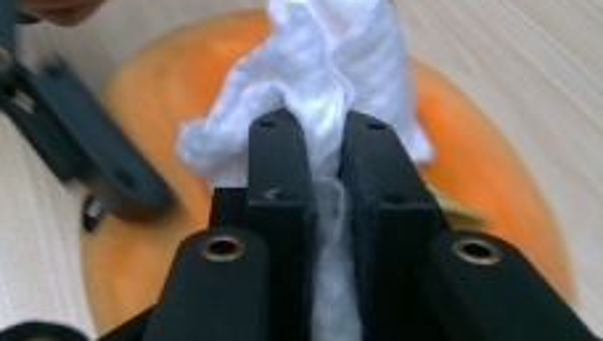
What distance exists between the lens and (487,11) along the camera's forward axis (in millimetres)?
311

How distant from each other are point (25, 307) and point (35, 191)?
4.8 centimetres

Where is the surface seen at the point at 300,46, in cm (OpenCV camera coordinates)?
(0.0, -2.3, 10.5)

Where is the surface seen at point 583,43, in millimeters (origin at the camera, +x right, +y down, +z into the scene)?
(145, -66, 302)

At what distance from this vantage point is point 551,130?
0.876 feet

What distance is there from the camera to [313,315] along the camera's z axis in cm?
8.1

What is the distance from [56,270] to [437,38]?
0.210m

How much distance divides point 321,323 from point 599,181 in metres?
0.213

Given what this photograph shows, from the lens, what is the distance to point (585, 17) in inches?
12.41

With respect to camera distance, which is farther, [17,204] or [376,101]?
[17,204]

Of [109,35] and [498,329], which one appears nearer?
[498,329]

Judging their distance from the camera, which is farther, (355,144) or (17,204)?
(17,204)

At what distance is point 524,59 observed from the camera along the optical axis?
11.48 inches

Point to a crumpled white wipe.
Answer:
(329, 56)

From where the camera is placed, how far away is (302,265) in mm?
75

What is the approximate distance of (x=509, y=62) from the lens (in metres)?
0.290

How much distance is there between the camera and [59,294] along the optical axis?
7.99 inches

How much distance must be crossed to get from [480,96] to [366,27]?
0.563 feet
